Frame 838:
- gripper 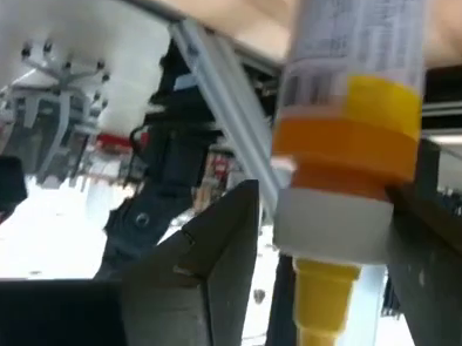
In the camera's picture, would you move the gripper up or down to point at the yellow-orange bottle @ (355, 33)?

up

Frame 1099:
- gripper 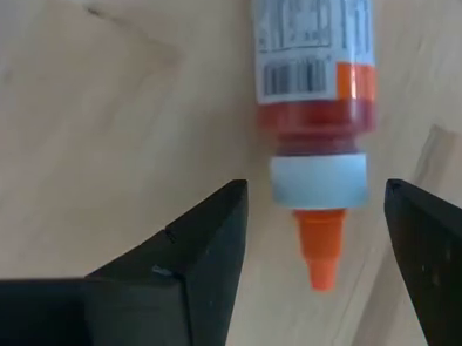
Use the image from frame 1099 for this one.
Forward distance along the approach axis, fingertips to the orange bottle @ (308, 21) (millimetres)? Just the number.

5

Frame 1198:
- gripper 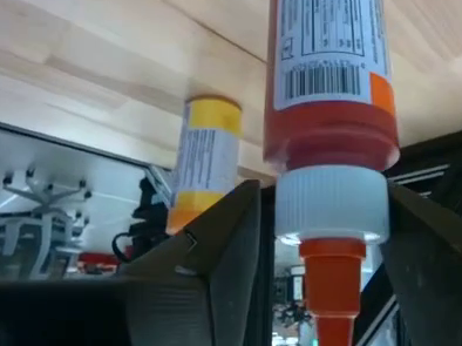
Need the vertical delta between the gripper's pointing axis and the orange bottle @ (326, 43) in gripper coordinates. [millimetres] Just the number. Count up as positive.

43

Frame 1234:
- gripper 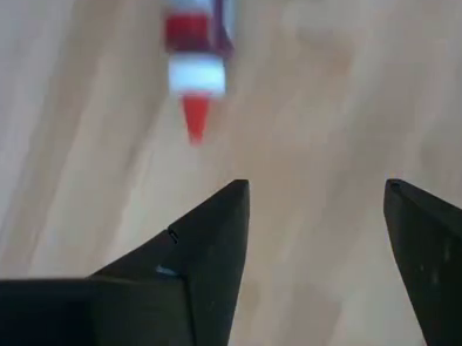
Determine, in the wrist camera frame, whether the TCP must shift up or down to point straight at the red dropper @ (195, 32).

up

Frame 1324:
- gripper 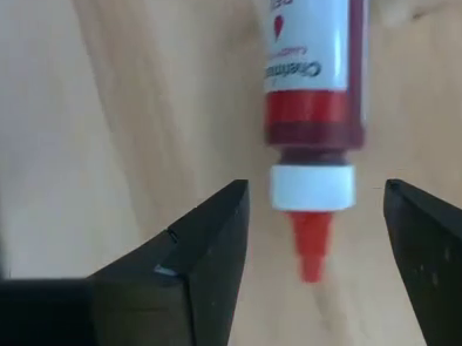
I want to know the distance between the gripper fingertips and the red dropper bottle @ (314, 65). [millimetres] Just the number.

40

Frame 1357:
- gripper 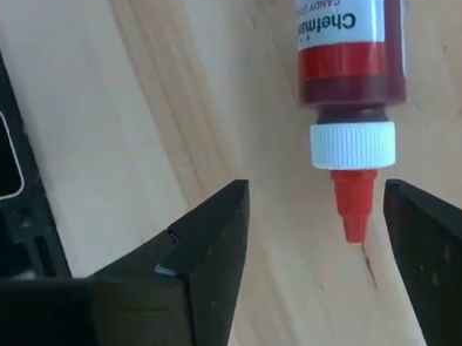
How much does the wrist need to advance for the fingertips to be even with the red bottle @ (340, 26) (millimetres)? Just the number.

18

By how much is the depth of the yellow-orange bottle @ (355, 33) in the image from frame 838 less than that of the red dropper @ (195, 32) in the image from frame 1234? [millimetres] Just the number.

87

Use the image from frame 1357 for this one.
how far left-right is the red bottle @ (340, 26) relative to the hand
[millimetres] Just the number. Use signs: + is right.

4

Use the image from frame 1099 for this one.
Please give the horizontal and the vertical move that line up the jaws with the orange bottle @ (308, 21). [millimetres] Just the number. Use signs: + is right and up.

[-5, 49]

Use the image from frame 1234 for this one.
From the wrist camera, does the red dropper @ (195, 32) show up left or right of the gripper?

left

